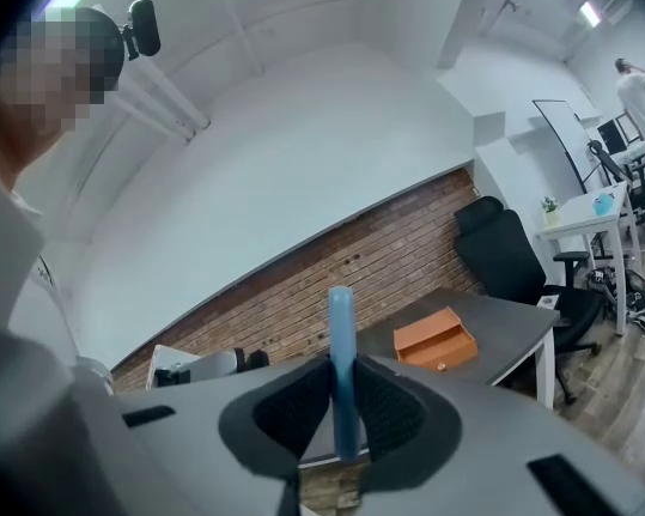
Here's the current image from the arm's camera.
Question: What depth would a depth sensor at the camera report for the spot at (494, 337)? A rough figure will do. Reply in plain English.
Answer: 369 millimeters from the camera.

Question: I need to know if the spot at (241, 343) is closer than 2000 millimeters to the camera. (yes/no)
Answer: Yes.

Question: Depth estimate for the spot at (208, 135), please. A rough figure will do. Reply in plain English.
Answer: It's 1215 millimeters away.

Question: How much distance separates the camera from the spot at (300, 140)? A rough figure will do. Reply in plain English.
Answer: Approximately 1083 millimeters.

